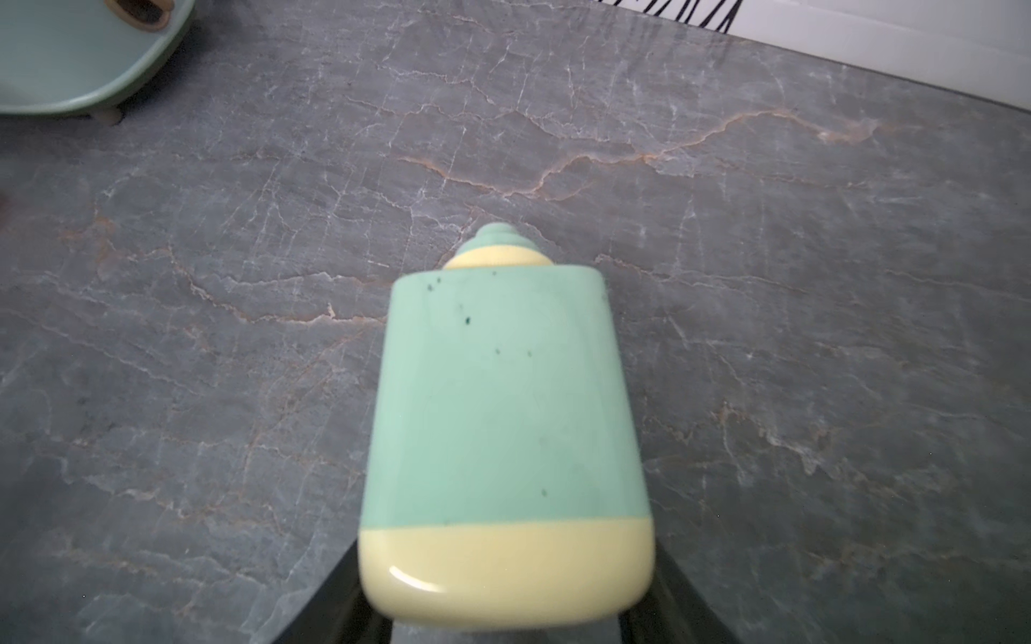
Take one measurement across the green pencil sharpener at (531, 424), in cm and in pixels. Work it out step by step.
Physical span ≈ 5.0 cm
Opposite edges: (372, 431), (633, 421)
Span in the image = √((633 − 372)² + (431 − 421)²) = 261 px
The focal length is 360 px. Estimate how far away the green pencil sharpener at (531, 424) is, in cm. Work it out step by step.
Distance = focal length × physical span / span in the image = 360 × 5.0 / 261 = 6.9 cm
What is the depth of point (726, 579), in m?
0.122
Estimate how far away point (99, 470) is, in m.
0.147
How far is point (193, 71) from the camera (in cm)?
24.5
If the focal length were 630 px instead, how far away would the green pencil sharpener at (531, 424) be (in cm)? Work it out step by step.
Distance = focal length × physical span / span in the image = 630 × 5.0 / 261 = 12.1 cm
